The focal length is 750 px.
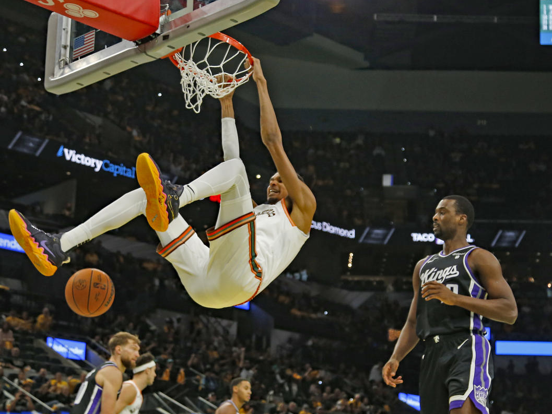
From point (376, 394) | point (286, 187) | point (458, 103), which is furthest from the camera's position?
point (458, 103)

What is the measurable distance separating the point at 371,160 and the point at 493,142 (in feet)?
15.5

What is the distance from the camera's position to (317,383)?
23190 millimetres

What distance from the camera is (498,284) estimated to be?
490cm

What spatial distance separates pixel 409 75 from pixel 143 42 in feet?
77.8

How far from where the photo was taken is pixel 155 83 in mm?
25666

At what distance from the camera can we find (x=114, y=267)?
21.8 m

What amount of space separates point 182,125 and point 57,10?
20714 mm

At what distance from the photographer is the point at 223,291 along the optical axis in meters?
5.32

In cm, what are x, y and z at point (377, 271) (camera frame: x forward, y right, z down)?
(2881, 391, 246)

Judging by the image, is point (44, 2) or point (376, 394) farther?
point (376, 394)

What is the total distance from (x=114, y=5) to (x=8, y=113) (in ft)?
52.9

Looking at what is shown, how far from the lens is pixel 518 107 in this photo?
92.8 feet

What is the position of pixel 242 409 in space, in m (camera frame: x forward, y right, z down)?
(18.39, -0.82, 4.97)

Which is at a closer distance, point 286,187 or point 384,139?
point 286,187

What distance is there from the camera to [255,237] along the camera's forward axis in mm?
5296

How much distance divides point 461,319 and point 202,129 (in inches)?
850

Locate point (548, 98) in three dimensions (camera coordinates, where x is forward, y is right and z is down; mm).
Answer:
(28056, 10172, -4033)

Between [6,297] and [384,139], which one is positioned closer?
[6,297]

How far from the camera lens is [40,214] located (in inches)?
816

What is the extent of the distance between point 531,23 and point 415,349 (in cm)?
1180

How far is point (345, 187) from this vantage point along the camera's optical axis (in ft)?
91.7

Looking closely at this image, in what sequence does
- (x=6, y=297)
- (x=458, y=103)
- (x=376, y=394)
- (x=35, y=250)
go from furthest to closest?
(x=458, y=103)
(x=376, y=394)
(x=6, y=297)
(x=35, y=250)
